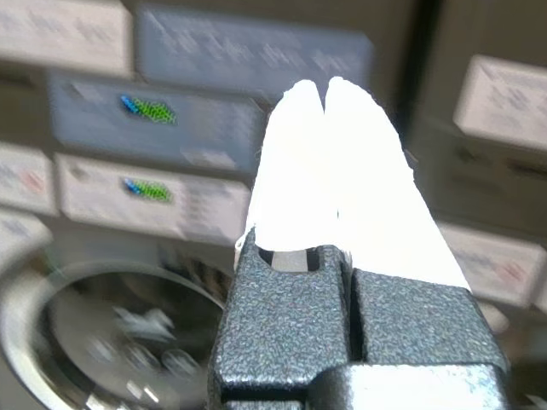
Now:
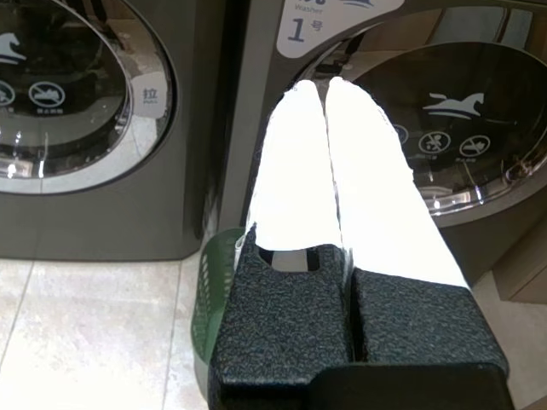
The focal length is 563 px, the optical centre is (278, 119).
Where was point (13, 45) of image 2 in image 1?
[167, 326]
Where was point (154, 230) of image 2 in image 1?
out of view
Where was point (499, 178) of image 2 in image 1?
out of view
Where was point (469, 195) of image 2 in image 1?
out of view
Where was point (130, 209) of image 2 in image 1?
out of view
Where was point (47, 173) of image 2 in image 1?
out of view
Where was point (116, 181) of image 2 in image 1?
out of view
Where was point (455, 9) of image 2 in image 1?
out of view
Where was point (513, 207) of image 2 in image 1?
out of view
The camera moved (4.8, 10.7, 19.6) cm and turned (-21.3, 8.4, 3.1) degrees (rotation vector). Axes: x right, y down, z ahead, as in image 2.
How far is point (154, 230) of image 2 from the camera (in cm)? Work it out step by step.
Same point in image 1: out of view, so can't triangulate
Estimated depth ≈ 119.9 cm
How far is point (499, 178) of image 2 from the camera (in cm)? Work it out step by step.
Same point in image 1: out of view, so can't triangulate
Estimated depth ≈ 104.4 cm
